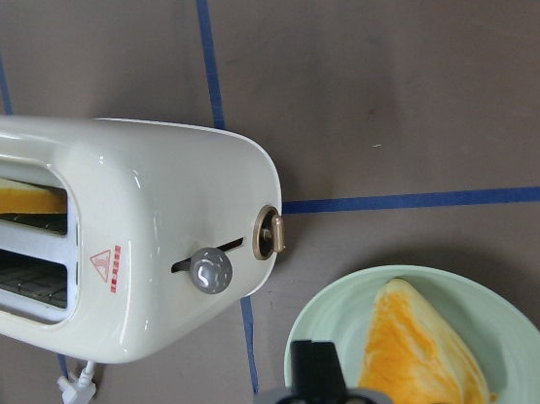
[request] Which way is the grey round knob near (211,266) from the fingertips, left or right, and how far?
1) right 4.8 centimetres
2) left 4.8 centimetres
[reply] 2
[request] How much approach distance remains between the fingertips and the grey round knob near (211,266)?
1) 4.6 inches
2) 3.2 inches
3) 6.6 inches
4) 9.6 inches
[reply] 2
